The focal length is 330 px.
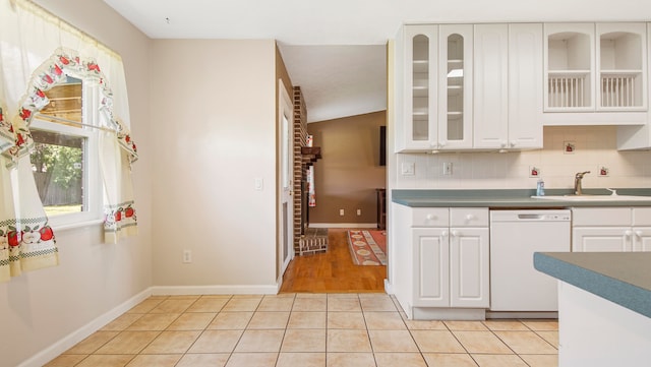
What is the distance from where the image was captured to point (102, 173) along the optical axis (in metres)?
2.20

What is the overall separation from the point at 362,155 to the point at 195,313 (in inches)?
213

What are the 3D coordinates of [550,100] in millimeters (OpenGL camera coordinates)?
(1818, 673, -2635)

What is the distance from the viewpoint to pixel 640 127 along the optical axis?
2.54 m

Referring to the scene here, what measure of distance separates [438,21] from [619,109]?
153 centimetres

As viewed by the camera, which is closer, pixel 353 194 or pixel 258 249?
pixel 258 249

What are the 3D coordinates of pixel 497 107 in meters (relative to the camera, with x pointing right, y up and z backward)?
(1.31, 0.58, -2.49)

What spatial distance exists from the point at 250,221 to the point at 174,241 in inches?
27.0

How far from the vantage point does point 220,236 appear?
2.84m

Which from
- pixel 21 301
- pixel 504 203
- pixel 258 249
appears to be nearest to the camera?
pixel 21 301

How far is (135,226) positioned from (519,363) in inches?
103

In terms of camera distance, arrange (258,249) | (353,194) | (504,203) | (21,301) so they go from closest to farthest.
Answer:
1. (21,301)
2. (504,203)
3. (258,249)
4. (353,194)

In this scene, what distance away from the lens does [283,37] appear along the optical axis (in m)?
2.80

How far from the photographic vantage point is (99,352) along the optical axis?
75.7 inches

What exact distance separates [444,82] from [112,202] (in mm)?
2538

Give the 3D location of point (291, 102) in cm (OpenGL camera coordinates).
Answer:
(-43, 102, -409)

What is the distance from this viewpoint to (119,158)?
2273mm

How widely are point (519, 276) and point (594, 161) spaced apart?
1.33 metres

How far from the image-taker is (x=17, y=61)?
5.05ft

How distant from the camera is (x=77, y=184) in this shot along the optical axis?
212cm

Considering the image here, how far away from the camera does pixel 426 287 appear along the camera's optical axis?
89.5 inches

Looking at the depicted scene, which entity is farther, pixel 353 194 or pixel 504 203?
pixel 353 194

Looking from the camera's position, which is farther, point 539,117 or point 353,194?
point 353,194
